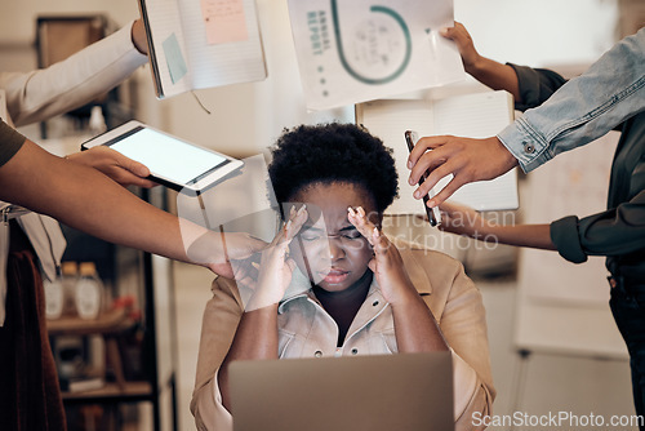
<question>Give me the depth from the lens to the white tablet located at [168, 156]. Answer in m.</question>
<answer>About 1.33 m.</answer>
